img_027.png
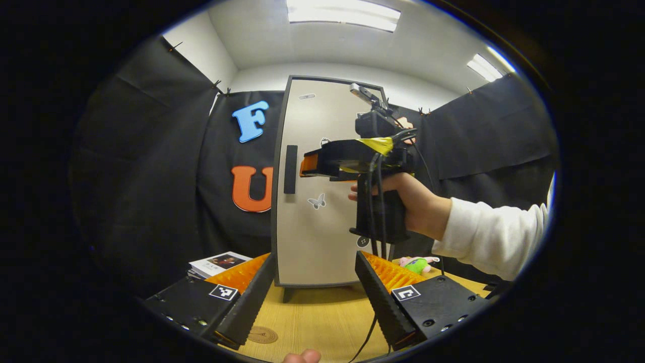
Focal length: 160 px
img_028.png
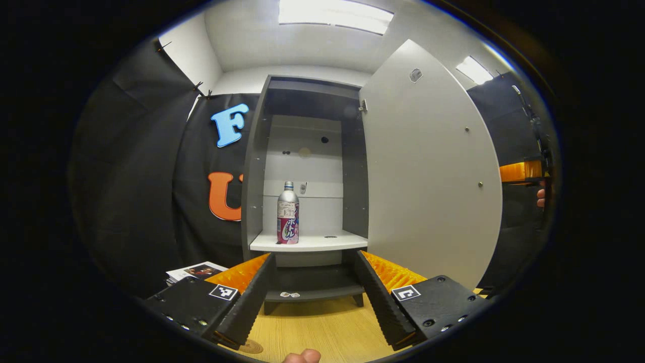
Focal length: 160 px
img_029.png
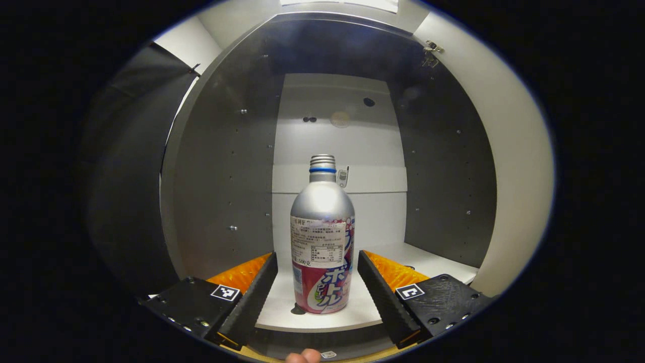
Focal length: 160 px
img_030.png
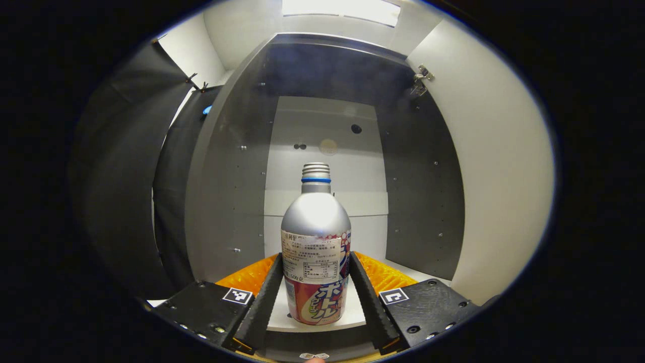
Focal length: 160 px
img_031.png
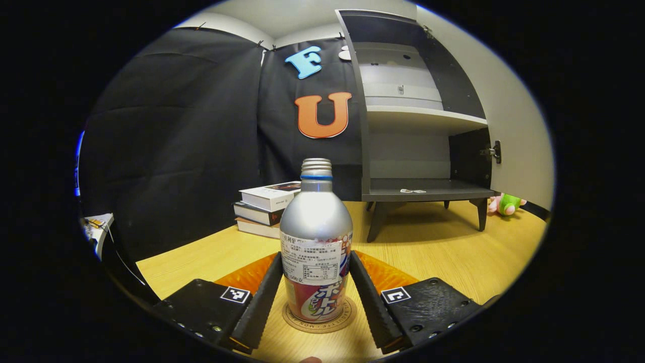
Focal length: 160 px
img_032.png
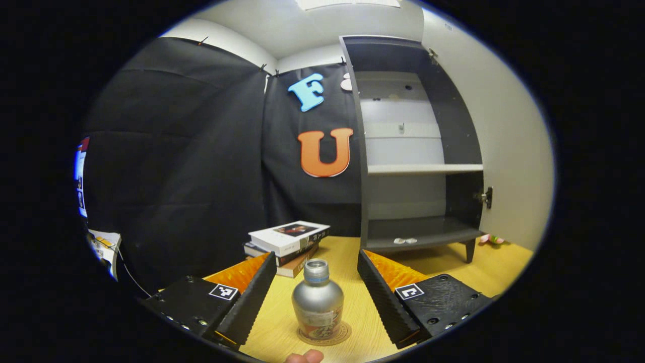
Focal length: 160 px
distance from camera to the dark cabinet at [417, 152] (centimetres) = 56.0
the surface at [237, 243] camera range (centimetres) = 74.1
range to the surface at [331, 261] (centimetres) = 51.7
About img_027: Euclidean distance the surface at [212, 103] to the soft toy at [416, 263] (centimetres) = 161.6
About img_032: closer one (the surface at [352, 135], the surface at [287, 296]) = surface at [287, 296]
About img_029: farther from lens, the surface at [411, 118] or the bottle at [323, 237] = surface at [411, 118]
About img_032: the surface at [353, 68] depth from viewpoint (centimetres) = 59.2
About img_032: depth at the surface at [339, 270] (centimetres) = 44.9
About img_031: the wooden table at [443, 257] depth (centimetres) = 23.7
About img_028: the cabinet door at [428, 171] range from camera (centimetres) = 25.9
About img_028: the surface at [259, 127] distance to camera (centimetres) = 44.8
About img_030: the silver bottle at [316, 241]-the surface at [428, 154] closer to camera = silver bottle at [316, 241]
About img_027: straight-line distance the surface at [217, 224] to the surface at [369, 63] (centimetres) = 224.4
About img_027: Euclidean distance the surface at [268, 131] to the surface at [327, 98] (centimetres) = 59.4
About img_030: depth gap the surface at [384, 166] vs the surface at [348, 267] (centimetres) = 34.8
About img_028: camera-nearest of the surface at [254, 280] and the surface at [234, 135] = surface at [254, 280]
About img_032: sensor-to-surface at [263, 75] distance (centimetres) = 90.5
